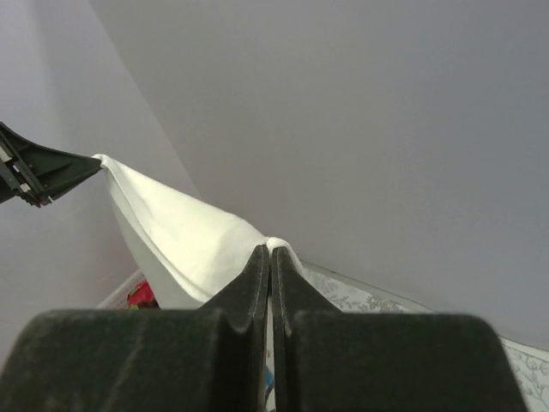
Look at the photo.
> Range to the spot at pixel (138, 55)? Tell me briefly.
The estimated depth of the spot at pixel (138, 55) from the camera is 29.8 inches.
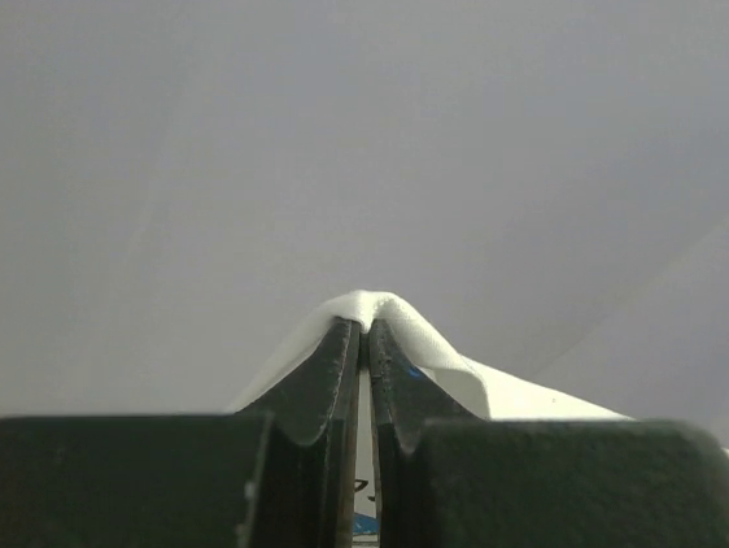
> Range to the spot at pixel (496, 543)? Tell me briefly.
The estimated depth of the spot at pixel (496, 543) from the camera is 1.2 inches.
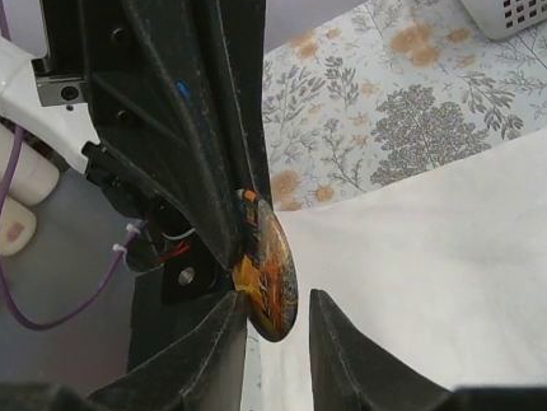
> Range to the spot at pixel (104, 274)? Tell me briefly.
The estimated depth of the spot at pixel (104, 274) from the camera is 23.4 inches.
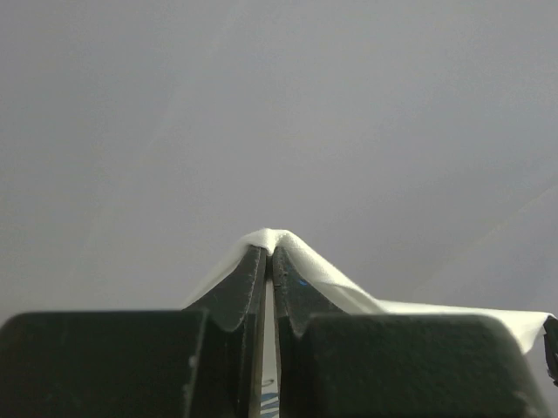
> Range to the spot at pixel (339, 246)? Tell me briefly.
The estimated depth of the spot at pixel (339, 246) from the camera is 25.3 inches.
